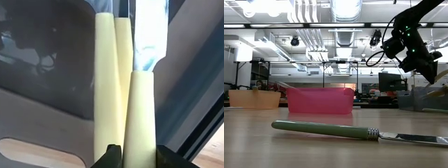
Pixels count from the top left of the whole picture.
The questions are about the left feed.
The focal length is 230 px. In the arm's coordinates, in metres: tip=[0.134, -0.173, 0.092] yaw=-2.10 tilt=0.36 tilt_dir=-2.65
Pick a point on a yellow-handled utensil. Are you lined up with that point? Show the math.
Yellow-handled utensil: at (139, 99)
Where the gripper would land: (125, 127)
Offset right in the picture ≈ 0.000 m
Offset up in the picture ≈ 0.028 m
Picture right, in the arm's axes = (cos(yaw), sin(yaw)) = (cos(-2.10), sin(-2.10)) = (-0.505, -0.863)
Picture up, in the arm's axes = (-sin(yaw), cos(yaw)) = (0.863, -0.505)
Move = offset right × picture right + offset up × picture up = 0.000 × (-0.505, -0.863) + 0.028 × (0.863, -0.505) = (0.024, -0.014) m
Target = tip + move = (0.134, -0.173) + (0.024, -0.014) = (0.158, -0.187) m
Length of the move = √(0.024² + (-0.014)²) = 0.028 m
Lined up (within 0.02 m)? 0.028 ≥ 0.02, so no
